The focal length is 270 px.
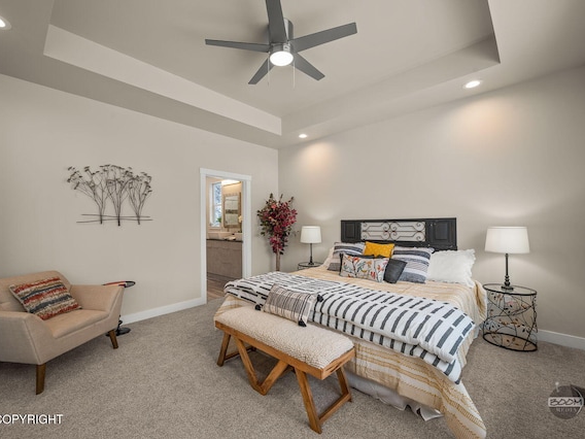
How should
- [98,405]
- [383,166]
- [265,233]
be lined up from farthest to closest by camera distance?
[265,233], [383,166], [98,405]

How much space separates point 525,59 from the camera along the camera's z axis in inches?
102

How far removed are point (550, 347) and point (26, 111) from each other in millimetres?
5870

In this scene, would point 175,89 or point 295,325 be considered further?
point 175,89

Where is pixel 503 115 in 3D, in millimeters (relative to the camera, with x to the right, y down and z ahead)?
(2363, -1166, 3104)

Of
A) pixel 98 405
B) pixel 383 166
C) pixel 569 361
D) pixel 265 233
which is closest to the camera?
pixel 98 405

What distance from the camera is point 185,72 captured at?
3.11 m

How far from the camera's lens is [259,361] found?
2477mm

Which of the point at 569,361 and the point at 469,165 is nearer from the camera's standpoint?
the point at 569,361

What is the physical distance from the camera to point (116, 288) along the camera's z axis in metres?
2.69

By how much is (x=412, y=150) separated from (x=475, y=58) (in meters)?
1.21

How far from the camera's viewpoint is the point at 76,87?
283 cm

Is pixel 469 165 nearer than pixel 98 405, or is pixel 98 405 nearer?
pixel 98 405

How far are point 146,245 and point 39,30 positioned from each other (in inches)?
96.2

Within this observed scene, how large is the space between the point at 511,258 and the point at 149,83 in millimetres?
4484

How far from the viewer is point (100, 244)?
3197 millimetres

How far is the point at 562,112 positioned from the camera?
2.81 metres

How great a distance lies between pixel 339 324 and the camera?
6.74 ft

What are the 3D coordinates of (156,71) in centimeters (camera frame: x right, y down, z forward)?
(-158, -170, 301)

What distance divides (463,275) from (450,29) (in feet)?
8.02

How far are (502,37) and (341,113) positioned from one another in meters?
1.83

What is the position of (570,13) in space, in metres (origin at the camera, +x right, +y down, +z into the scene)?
(2.05, -1.53, 2.07)

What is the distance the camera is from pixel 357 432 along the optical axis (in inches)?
64.9
